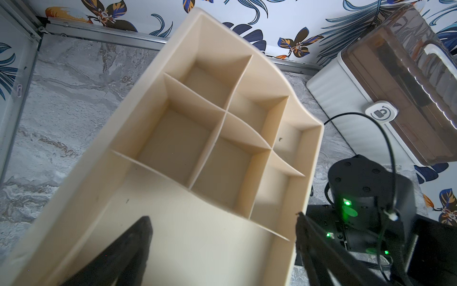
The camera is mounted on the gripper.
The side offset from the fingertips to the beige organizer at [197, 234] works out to 2.3 cm to the left.
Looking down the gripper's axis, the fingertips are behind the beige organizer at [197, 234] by 2.3 cm.
